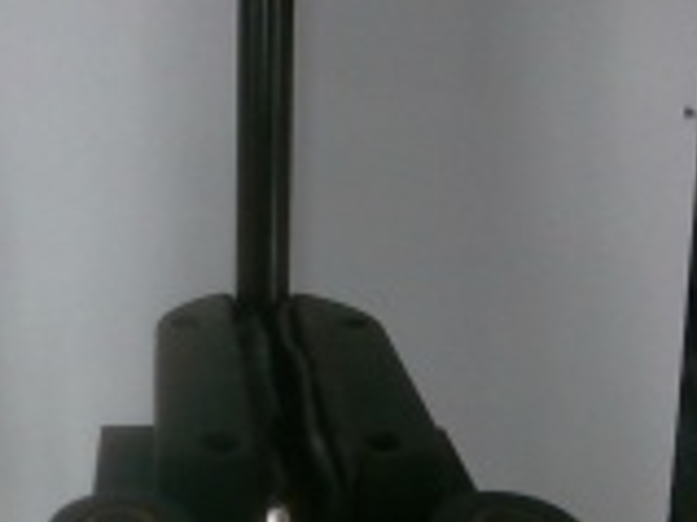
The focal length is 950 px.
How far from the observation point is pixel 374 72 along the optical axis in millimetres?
170

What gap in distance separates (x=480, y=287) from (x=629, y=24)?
0.055 m

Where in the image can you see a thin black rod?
(260, 54)

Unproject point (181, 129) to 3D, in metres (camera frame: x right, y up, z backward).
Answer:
(-0.028, 0.022, -0.160)

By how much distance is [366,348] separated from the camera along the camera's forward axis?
9.9 cm

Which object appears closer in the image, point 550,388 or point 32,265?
point 32,265

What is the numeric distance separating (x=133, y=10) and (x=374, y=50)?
42 mm

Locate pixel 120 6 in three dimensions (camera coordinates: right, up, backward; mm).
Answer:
(-38, 43, -157)

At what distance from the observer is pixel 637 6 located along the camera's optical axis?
0.185 meters

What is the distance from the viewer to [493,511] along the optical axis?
77 millimetres

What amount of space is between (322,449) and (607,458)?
112 mm

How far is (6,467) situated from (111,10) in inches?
3.08

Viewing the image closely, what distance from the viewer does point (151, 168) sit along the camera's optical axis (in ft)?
0.520

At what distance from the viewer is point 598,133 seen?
182 millimetres

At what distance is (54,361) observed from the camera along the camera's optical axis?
0.502 feet

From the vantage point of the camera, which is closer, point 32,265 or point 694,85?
point 32,265

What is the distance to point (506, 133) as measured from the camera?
0.177 meters
